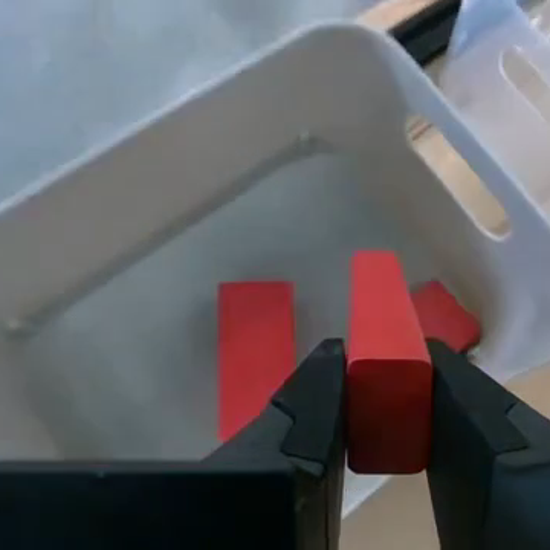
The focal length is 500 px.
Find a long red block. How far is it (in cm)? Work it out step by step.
Position in the image: (388, 361)
Opposite edges: (349, 362), (430, 362)
Apparent span = 430 - 349 = 81 px
Physical span ≈ 1.4 cm
Depth = focal length × physical span / apparent span = 500 × 1.4 / 81 = 8.6 cm
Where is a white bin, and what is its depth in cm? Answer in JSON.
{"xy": [29, 336], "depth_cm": 20.2}
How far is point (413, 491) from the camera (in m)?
0.209
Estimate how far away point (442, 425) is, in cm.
7.9
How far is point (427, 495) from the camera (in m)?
0.209
